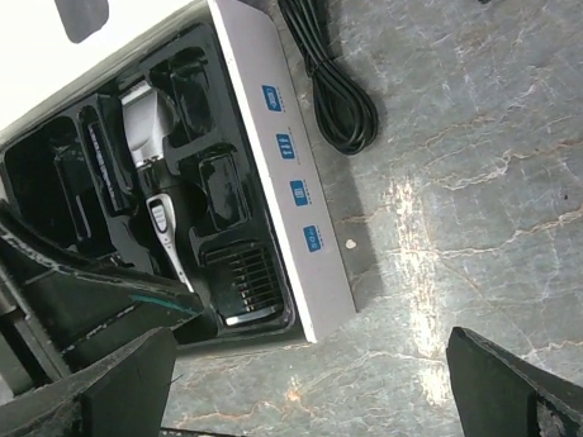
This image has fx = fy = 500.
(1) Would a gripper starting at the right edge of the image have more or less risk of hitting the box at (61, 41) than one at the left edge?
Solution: less
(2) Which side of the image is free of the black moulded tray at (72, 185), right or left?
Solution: right
